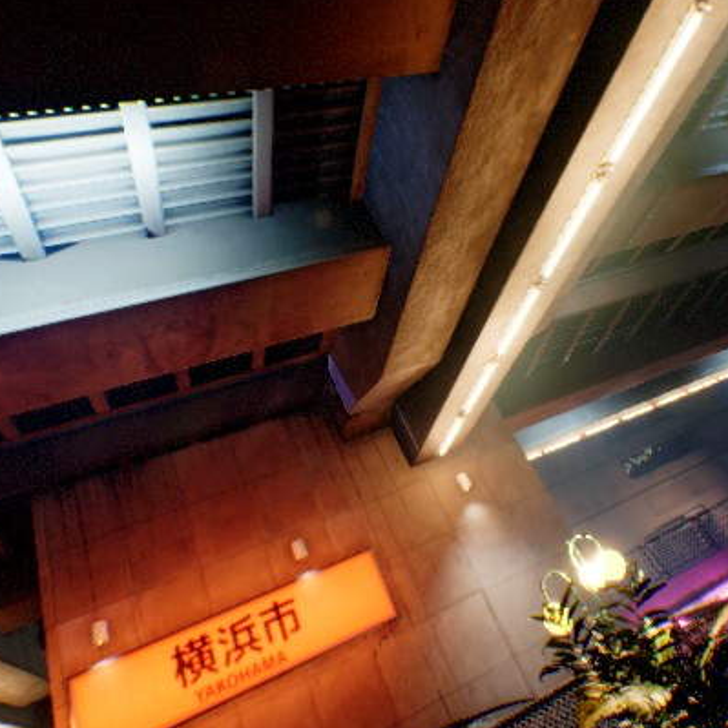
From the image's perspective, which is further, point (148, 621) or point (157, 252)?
point (148, 621)

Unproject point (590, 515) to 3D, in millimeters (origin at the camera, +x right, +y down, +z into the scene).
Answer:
(16481, 10676, 43411)

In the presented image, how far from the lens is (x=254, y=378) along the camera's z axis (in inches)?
673

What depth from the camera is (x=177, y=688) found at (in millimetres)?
12877

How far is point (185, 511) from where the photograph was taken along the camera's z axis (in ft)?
48.8

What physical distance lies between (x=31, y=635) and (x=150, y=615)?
30.5ft

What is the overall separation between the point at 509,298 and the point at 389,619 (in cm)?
817

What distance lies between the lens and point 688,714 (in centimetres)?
502

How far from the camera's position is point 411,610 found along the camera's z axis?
14415 millimetres

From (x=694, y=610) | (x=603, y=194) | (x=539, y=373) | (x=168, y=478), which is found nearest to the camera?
(x=694, y=610)

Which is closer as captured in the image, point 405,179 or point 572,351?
point 405,179

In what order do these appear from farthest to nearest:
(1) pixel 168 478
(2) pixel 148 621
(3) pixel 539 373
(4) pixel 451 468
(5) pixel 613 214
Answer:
1. (3) pixel 539 373
2. (4) pixel 451 468
3. (1) pixel 168 478
4. (2) pixel 148 621
5. (5) pixel 613 214

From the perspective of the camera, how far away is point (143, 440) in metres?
15.7

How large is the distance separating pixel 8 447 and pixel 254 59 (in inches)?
510

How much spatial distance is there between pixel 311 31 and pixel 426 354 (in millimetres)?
7282

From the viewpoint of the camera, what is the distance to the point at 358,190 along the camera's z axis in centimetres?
1027

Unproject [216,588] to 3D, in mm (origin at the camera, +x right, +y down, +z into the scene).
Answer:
(-3322, 4982, 14098)

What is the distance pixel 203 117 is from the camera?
27.0ft

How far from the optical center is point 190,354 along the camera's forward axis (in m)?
10.3

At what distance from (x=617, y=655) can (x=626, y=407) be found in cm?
2661

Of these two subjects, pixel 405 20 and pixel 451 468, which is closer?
pixel 405 20

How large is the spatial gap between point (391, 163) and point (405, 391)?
7.19 metres

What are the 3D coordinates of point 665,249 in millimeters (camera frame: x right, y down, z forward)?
(10049, -3890, 18797)
